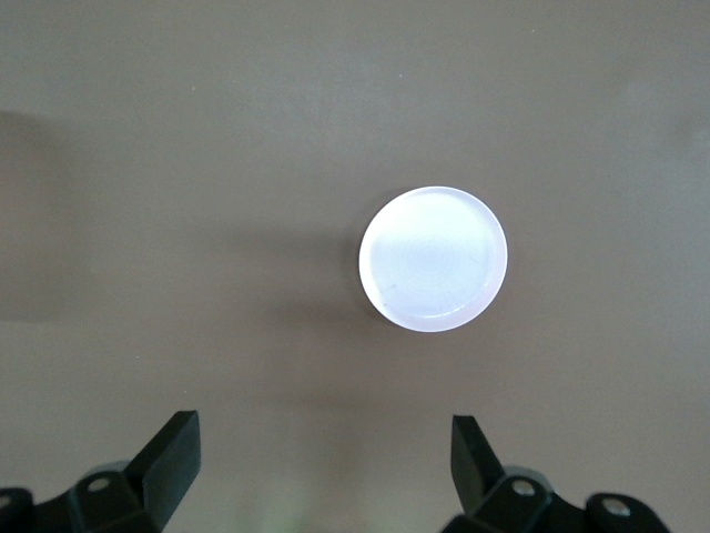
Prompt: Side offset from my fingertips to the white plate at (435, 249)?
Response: right 11.2 cm

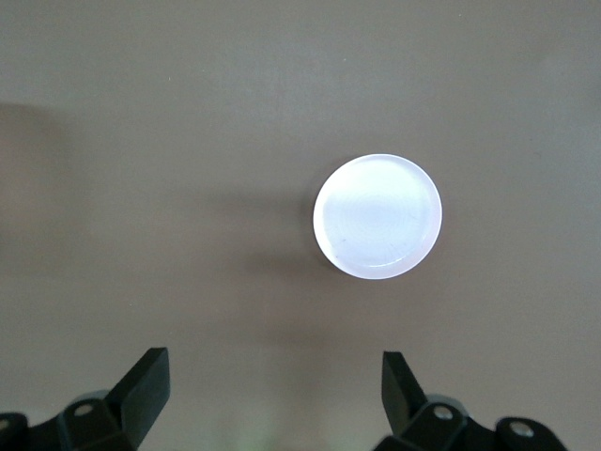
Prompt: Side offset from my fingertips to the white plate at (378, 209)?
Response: right 12.6 cm

